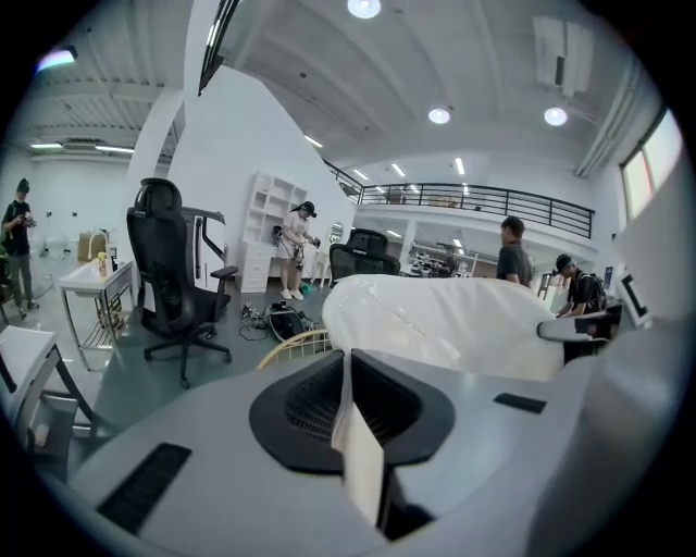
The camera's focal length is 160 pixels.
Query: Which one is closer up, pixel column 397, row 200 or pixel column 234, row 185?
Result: pixel column 234, row 185
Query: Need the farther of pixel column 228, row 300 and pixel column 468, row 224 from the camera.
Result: pixel column 468, row 224
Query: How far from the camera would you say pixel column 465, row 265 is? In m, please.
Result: 3.99
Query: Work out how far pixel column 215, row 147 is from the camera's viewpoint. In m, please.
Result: 1.64
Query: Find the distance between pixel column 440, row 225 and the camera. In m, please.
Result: 4.38
